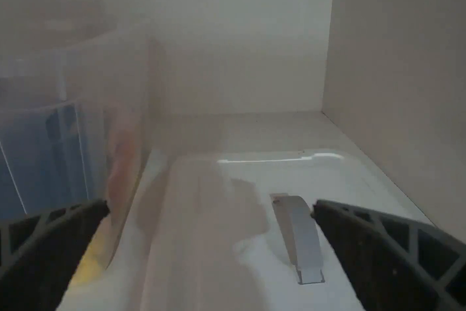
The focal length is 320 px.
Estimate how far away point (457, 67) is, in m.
0.327
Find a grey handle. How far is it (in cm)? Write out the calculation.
Location: (293, 214)
Endpoints: (287, 195), (316, 283)
Span in the image = √((316 - 287)² + (283 - 195)²) = 93 px
Physical span ≈ 9.7 cm
Distance = focal length · physical span / span in the image = 320 · 9.7 / 93 = 33.4 cm
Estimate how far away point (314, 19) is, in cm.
67.1
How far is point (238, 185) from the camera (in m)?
0.440
